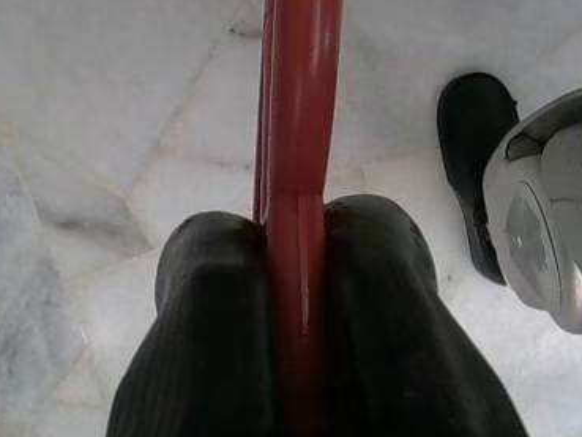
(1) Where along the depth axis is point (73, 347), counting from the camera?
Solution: Roughly 66.8 cm.
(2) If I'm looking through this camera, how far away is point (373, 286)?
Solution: Roughly 6.9 cm.
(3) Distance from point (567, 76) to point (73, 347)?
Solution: Roughly 55.4 cm.
